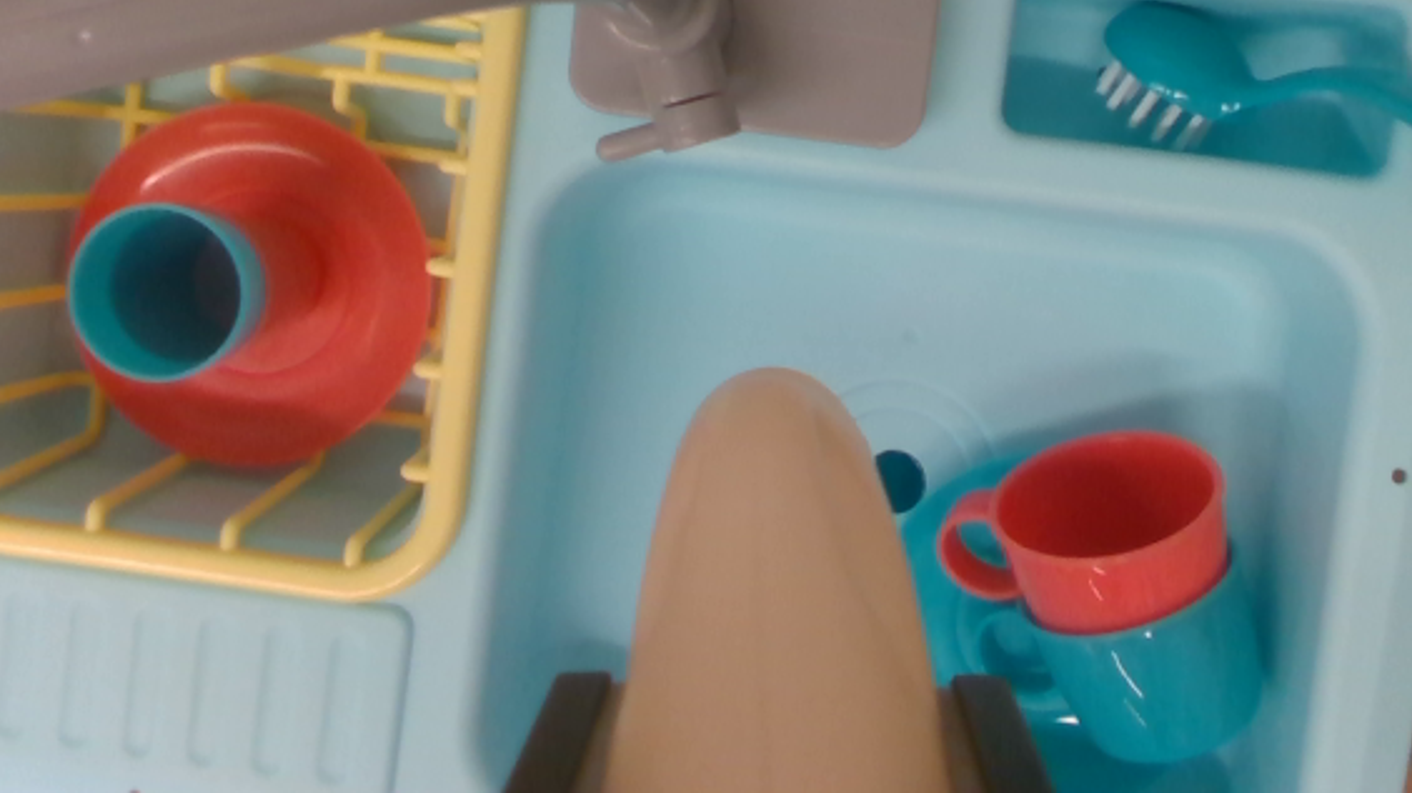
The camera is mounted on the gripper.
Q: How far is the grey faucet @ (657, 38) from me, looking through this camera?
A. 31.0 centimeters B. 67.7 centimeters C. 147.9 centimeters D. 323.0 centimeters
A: A
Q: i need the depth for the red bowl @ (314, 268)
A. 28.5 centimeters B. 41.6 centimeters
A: B
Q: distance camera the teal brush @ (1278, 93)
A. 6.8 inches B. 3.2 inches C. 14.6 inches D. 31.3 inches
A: C
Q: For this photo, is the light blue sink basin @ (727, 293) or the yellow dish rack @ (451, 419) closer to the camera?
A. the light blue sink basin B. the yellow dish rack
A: B
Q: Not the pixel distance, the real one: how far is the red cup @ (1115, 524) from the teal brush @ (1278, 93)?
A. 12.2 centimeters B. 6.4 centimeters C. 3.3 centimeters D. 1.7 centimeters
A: A
